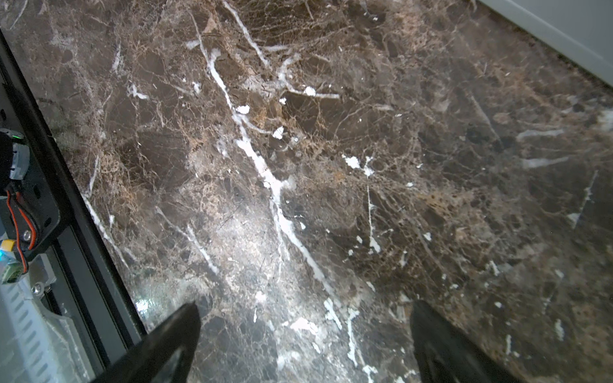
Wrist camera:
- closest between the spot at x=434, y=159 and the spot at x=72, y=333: the spot at x=434, y=159
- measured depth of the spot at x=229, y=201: 0.18 metres
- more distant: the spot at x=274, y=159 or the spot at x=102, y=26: the spot at x=102, y=26
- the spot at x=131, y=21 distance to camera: 0.23 metres
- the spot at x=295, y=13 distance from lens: 0.18 metres
